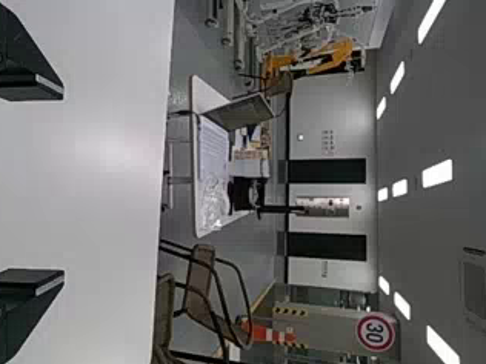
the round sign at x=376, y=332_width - 0.475 m
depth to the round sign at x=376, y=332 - 4.219 m
